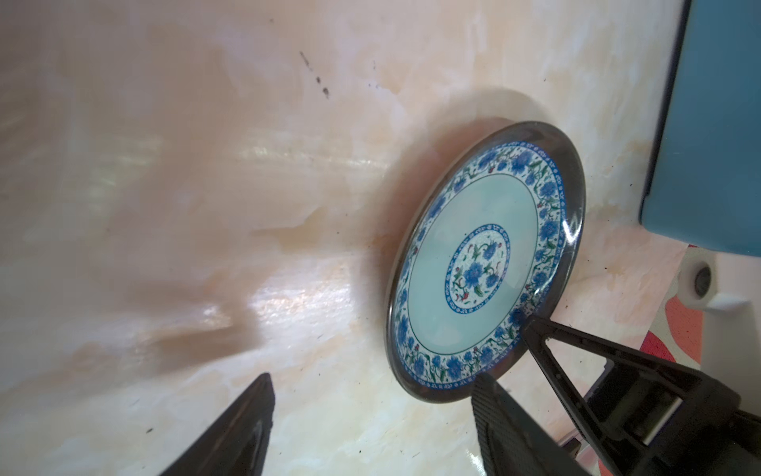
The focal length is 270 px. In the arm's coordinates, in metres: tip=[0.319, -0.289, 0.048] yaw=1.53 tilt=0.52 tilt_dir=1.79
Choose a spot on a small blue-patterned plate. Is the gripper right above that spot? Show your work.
Small blue-patterned plate: at (487, 253)
Going straight down, the gripper lands at: (334, 326)
Offset right in the picture ≈ 0.095 m
Offset up in the picture ≈ 0.017 m
Picture right, in the arm's axes = (cos(yaw), sin(yaw)) = (cos(1.53), sin(1.53)) = (0.041, 0.999)
Picture up, in the arm's axes = (-sin(yaw), cos(yaw)) = (-0.999, 0.041)
Move = offset right * picture right + offset up * picture up = 0.095 * (0.041, 0.999) + 0.017 * (-0.999, 0.041) = (-0.013, 0.096) m
Target = tip + move = (0.319, -0.289) + (-0.013, 0.096) = (0.306, -0.193) m
Distance to move = sqrt((-0.013)^2 + 0.096^2) = 0.097 m
Lined up (within 0.02 m)? 0.097 >= 0.02, so no
